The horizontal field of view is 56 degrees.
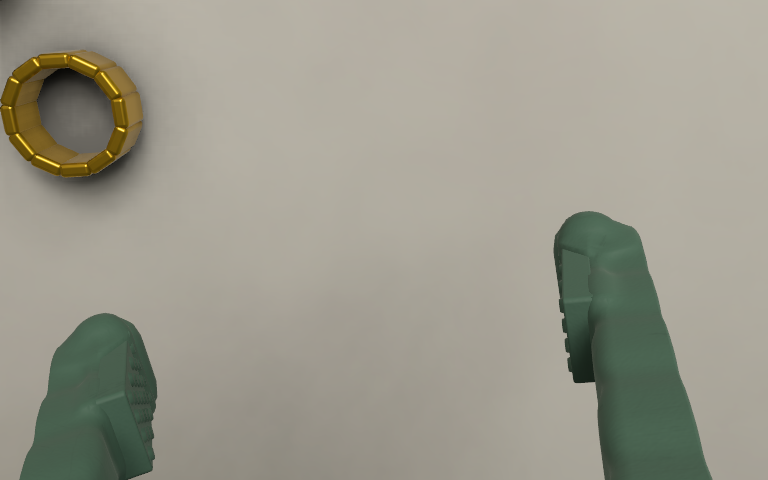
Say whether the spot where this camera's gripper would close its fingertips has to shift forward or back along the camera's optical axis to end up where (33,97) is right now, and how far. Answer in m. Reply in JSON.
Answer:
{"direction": "forward", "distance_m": 0.133}

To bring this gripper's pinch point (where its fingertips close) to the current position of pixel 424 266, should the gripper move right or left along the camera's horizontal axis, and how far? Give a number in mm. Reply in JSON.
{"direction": "right", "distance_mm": 27}

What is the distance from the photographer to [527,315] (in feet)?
1.166

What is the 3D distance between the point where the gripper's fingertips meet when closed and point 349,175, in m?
0.164

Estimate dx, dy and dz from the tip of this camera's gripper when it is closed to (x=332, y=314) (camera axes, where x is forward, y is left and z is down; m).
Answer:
(0.178, 0.017, 0.020)

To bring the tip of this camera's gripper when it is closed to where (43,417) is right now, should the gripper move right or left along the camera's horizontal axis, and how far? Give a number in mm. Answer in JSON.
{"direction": "left", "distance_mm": 55}

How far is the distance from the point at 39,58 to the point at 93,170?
4.8 centimetres

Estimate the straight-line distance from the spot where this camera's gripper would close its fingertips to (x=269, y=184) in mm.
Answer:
168

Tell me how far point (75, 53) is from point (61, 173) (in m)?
0.049

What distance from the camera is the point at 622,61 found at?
32.0 cm

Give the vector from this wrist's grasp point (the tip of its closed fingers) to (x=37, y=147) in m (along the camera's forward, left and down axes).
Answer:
(0.126, 0.136, -0.055)

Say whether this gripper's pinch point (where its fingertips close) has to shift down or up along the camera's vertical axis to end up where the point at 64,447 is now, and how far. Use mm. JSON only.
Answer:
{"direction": "down", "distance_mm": 18}

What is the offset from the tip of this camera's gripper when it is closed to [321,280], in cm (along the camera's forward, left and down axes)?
(17.2, 2.2, 0.3)

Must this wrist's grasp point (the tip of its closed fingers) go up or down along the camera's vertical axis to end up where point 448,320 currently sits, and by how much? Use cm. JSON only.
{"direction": "down", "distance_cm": 2.3}

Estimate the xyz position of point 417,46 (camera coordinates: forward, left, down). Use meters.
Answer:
(0.314, -0.015, -0.084)

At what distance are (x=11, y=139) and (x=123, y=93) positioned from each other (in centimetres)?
4.9

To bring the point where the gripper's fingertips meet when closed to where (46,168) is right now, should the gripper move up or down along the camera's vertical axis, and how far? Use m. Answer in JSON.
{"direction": "up", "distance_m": 0.046}

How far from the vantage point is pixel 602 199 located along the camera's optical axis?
0.339m

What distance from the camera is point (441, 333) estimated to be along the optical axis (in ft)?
1.168

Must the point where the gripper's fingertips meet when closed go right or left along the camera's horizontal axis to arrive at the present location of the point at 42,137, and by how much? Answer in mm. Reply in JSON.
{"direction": "left", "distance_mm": 138}
